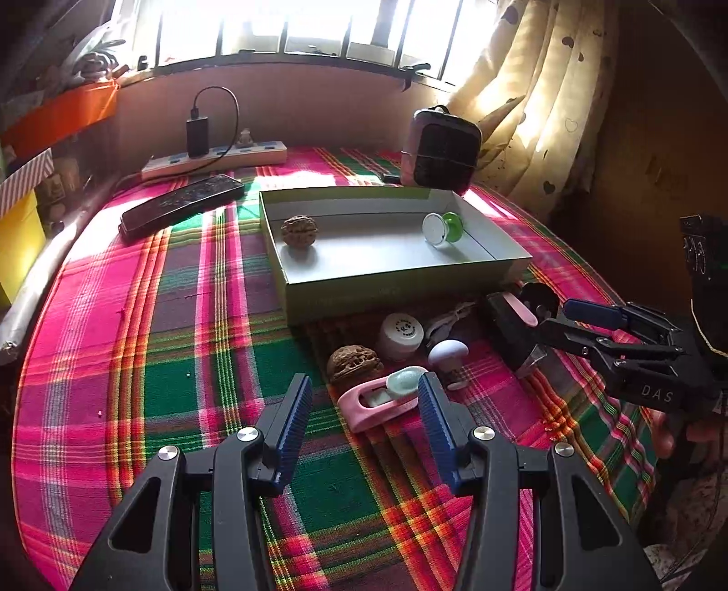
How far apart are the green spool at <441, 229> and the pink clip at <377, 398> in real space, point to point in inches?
About 7.7in
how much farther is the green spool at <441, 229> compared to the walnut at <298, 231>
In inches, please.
About 1.7in
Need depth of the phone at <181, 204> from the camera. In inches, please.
About 10.1in
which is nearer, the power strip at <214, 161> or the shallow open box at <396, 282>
The shallow open box
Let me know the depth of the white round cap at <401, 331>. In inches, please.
About 6.7in
